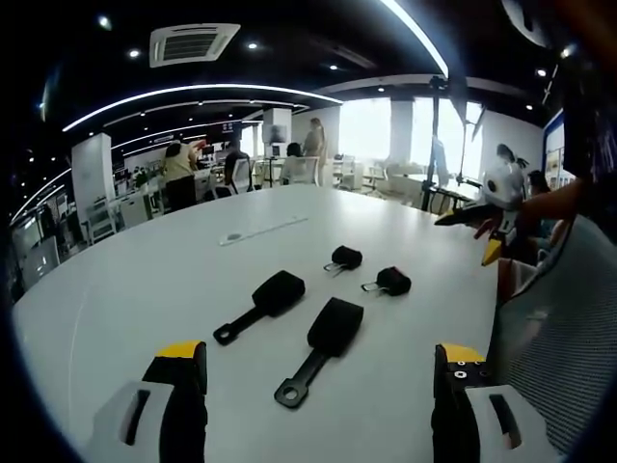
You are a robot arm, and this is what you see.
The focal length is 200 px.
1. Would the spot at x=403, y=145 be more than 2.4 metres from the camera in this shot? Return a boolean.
true
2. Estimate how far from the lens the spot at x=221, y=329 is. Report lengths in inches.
9.1 inches
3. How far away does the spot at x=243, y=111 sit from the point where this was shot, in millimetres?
4748 millimetres
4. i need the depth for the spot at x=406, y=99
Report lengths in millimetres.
3079 millimetres
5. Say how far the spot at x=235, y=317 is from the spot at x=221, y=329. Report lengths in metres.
0.033 metres
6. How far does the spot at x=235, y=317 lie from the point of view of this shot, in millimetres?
262 millimetres
